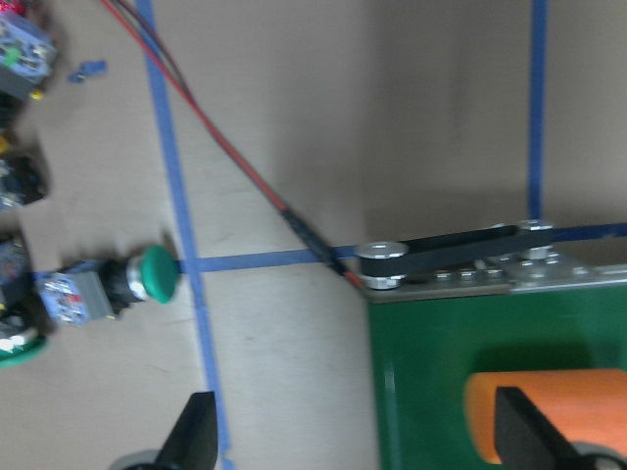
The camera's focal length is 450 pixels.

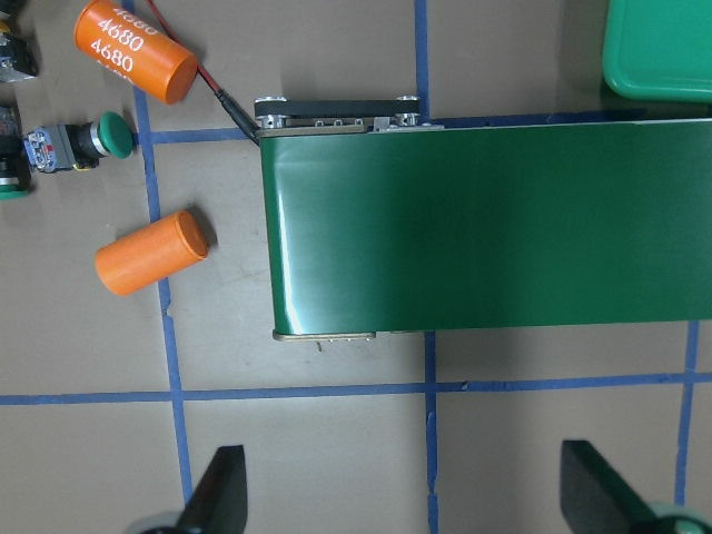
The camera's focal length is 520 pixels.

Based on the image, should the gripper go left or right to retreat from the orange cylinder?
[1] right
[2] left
[1] right
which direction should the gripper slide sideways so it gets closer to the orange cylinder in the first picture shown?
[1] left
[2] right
[2] right
